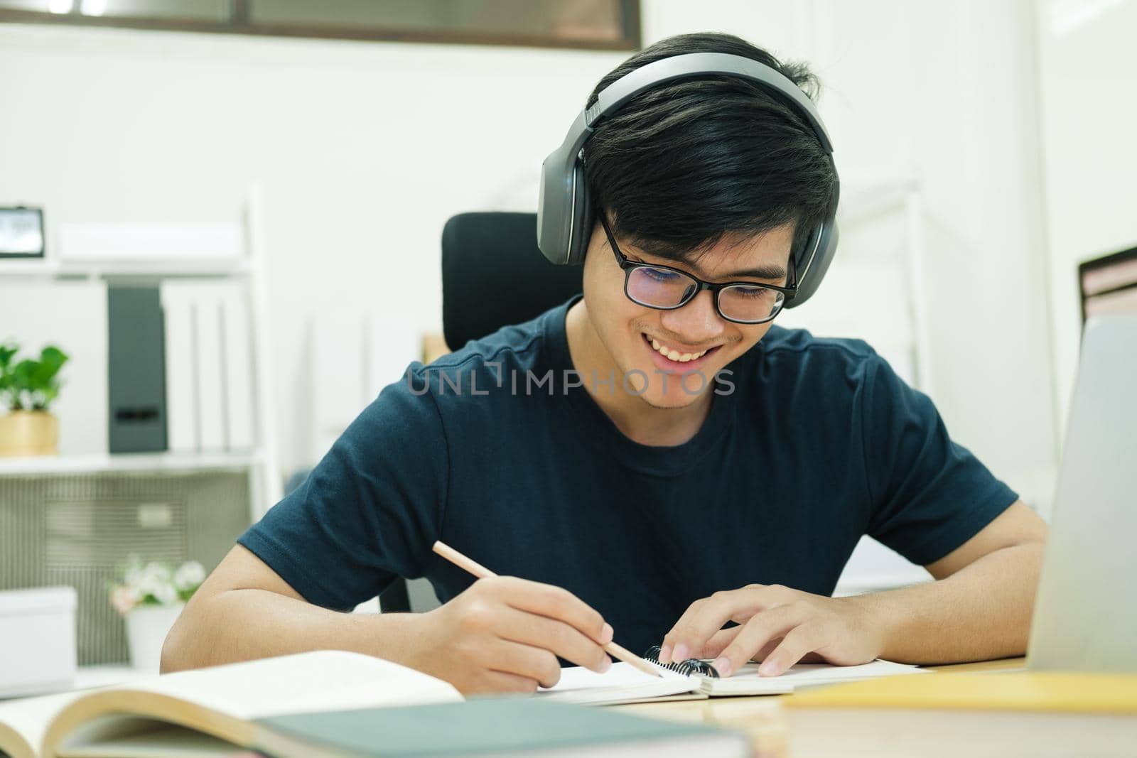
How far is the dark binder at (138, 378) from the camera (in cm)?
200.2
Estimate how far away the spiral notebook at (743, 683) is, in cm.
71.8
